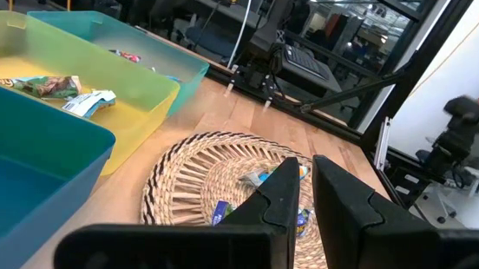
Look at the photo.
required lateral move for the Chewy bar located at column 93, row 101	left
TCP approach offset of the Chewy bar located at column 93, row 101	237 millimeters
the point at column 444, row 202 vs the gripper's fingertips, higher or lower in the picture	lower
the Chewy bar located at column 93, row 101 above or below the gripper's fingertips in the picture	above
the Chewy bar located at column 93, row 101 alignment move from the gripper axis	235 millimeters to the left; 44 millimeters down
